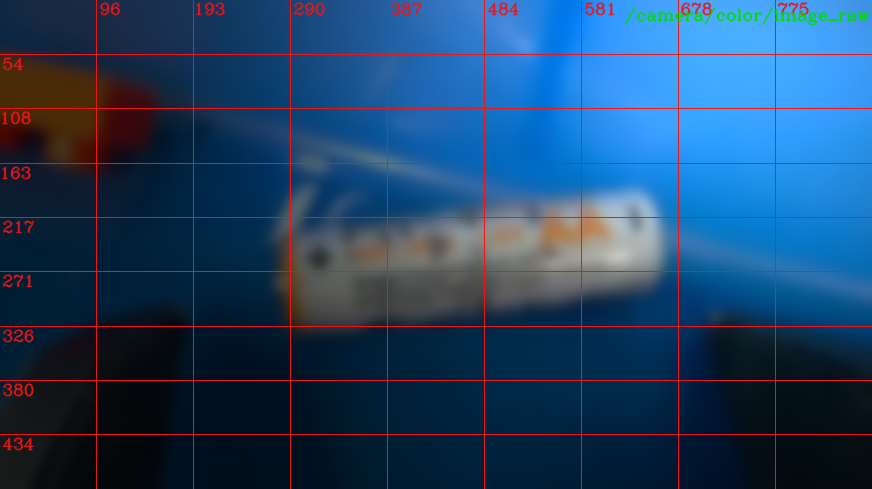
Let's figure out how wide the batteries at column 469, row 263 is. ~1.4 cm
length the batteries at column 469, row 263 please ~4.8 cm
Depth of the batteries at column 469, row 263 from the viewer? ~9.7 cm
